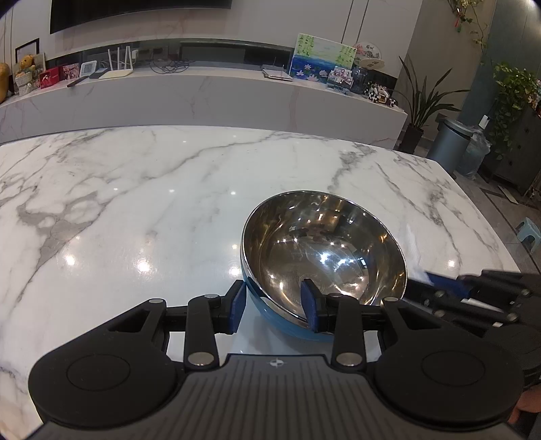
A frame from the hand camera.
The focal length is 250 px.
Prompt: Tell me the distance between the camera and the marble table located at <135, 210>. In metres, please. A rough figure will do. Just the number.
Response: 0.26

Prompt: Could you work out the distance between the marble table located at <135, 210> and the point at <279, 368>? In metres, please. A rough figure will do. Just the number.
Response: 0.27

Prompt: The point at <164, 262> or the point at <199, 38>, farther from camera?
Response: point at <199, 38>

Prompt: I want the one farther from the camera, the bowl located at <323, 261> or the point at <232, 103>.
Response: point at <232, 103>

Prompt: Guess how far the point at <193, 69> is from the lens. In metres, please. A rough figure will do. Just the number.
Response: 1.16

Prompt: From the camera, how far is the point at <279, 368>? In metres, please. A rough figure will do. Just the number.
Response: 0.06

